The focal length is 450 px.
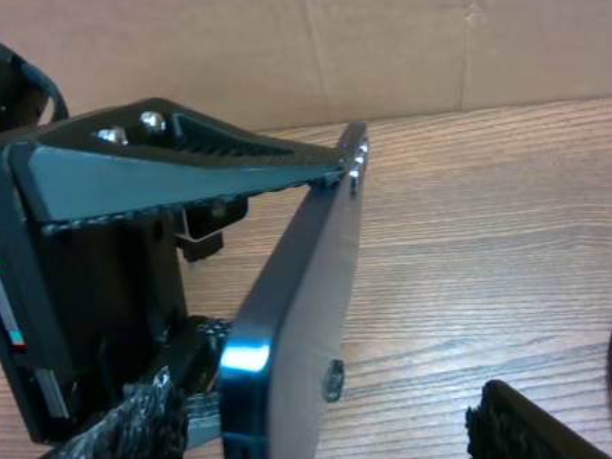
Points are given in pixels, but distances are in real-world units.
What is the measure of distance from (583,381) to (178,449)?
1.165 ft

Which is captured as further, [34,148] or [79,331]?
[79,331]

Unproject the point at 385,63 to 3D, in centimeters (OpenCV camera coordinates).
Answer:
(8.0, -16.4, 44.4)

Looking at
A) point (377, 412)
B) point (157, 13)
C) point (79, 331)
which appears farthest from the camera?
point (157, 13)

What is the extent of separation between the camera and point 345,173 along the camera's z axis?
0.440ft

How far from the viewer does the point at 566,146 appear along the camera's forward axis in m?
0.440

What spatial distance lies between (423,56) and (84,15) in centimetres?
31.6

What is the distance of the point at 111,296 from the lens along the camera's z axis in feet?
0.512

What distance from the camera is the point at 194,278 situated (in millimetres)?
470

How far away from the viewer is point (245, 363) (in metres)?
0.067

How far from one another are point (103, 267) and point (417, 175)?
0.371 meters

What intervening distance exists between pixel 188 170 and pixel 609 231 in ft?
1.338

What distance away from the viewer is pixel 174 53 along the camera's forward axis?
45.1 cm

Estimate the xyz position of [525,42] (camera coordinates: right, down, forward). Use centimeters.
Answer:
(20.7, -17.7, 41.3)

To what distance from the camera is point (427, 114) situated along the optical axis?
0.499 meters

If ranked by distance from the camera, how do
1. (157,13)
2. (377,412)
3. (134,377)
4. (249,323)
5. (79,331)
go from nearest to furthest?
(249,323) < (79,331) < (134,377) < (377,412) < (157,13)

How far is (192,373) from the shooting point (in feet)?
0.580

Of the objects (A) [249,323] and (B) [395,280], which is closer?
(A) [249,323]

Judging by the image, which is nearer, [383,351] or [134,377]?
[134,377]

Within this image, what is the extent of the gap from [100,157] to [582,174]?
445 millimetres

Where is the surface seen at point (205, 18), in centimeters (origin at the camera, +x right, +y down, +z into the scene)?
(-9.0, -19.1, 41.6)

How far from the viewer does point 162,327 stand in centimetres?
18.5

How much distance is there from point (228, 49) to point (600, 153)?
0.379m
